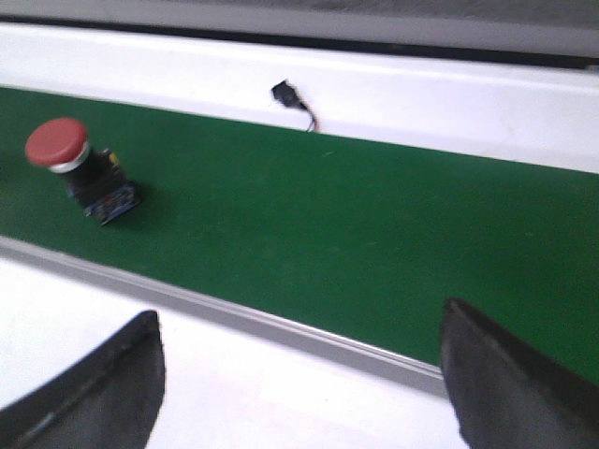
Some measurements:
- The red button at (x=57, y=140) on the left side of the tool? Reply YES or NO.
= YES
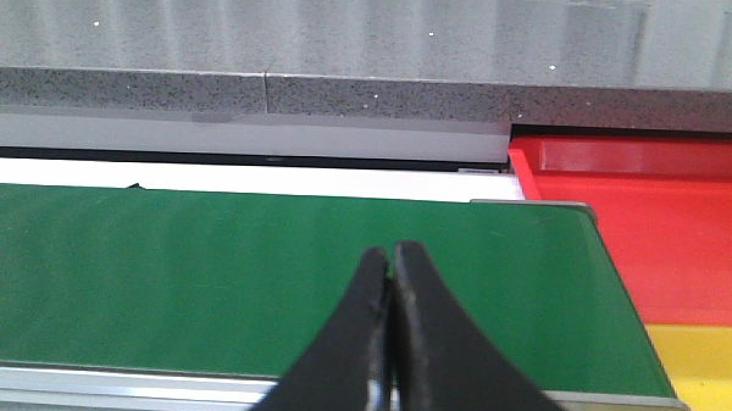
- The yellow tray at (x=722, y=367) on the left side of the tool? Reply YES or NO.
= NO
